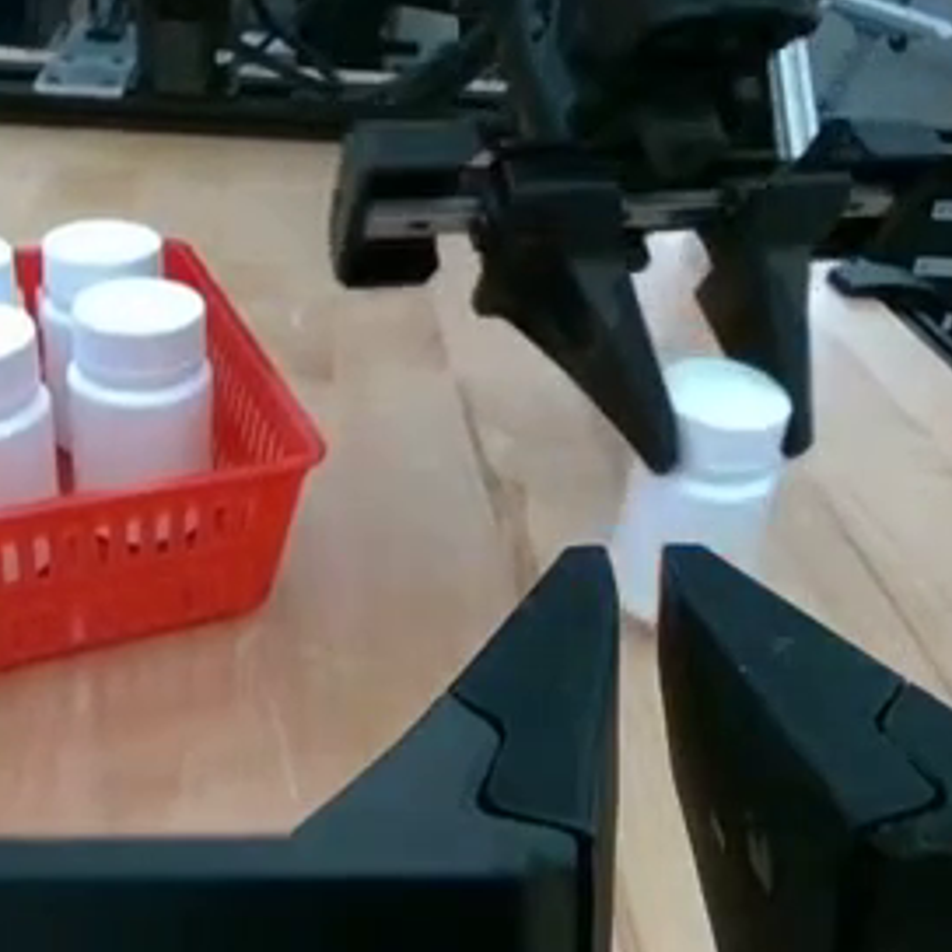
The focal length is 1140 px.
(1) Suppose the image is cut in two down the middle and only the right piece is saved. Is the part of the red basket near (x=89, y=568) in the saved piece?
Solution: No
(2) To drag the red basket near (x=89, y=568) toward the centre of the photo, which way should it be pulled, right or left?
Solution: Right
